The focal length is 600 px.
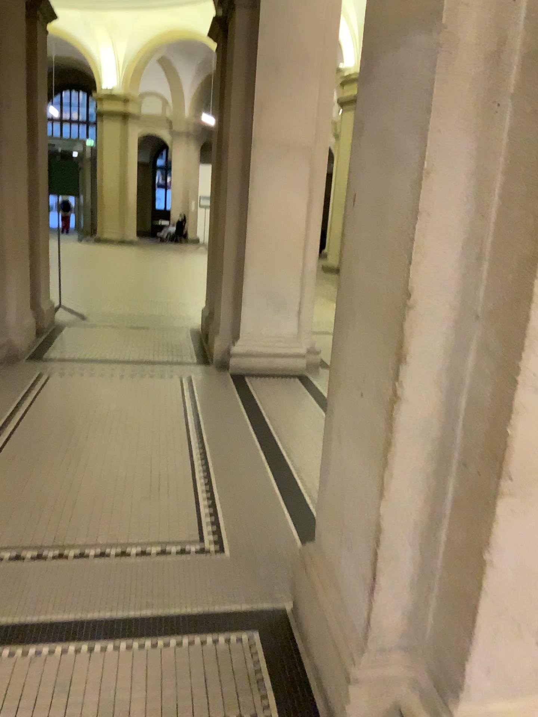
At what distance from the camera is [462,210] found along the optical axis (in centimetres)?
134

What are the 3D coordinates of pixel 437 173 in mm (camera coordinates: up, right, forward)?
(389, 372, 1311)

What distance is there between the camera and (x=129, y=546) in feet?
8.14

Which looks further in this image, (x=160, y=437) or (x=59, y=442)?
(x=160, y=437)

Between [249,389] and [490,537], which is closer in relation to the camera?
[490,537]

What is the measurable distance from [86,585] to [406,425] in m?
1.44

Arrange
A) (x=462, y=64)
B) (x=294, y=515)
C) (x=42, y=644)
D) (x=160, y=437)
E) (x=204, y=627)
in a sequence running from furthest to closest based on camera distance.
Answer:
(x=160, y=437)
(x=294, y=515)
(x=204, y=627)
(x=42, y=644)
(x=462, y=64)

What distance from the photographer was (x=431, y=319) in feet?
4.56

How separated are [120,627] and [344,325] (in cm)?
127

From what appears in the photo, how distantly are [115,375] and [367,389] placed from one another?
3.65 meters

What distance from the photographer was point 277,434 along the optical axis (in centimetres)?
394

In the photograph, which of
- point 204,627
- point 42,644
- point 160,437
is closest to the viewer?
point 42,644

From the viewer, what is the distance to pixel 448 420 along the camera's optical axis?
1467 millimetres

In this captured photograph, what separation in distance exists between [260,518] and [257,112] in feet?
11.3

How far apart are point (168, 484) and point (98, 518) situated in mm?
472

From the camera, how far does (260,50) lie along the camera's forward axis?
481 cm

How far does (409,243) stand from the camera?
135 cm

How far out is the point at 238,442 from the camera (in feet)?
12.3

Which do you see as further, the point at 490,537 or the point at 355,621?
the point at 355,621

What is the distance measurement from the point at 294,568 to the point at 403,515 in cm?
91

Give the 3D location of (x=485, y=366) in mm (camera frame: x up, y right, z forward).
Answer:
(-37, 494, 1359)

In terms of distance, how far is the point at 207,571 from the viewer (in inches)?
92.8

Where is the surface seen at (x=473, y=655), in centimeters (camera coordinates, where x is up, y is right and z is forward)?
(-72, 49, 141)
